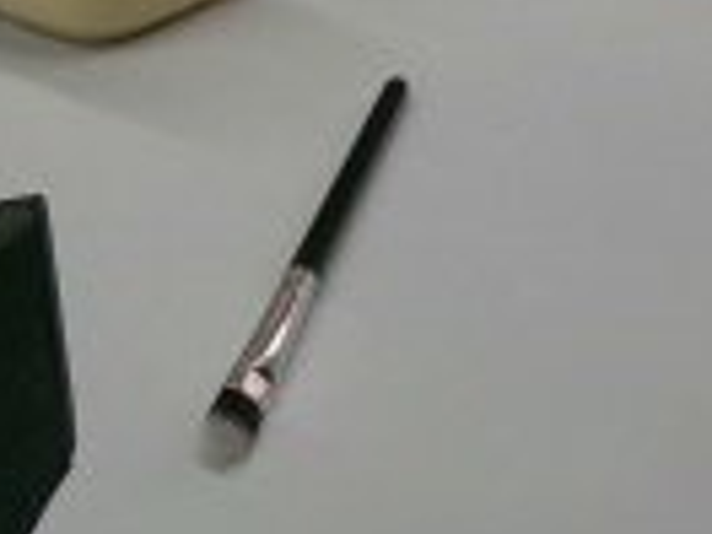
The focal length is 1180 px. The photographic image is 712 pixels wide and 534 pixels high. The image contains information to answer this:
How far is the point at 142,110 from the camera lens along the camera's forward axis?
332mm

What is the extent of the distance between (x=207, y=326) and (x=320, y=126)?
0.091m

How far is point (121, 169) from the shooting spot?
304mm

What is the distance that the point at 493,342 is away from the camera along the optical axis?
0.245m

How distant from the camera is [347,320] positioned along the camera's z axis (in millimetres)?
252

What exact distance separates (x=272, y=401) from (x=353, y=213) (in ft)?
0.231

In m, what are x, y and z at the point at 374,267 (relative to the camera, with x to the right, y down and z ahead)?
(0.005, 0.000, 0.268)

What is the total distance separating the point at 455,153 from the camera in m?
0.310

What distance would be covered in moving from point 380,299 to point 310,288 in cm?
1.6

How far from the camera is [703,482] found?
0.209 metres

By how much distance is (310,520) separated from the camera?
0.676 feet

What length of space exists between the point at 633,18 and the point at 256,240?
0.179 meters

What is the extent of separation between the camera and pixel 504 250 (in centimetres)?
27.3

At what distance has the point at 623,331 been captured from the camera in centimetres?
24.6

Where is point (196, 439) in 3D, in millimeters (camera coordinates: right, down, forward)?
(-28, 31, 223)

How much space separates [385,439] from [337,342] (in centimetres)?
3.0

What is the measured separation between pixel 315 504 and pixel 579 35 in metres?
0.218

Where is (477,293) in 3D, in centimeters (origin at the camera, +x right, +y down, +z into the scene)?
(2.7, 0.6, 25.8)
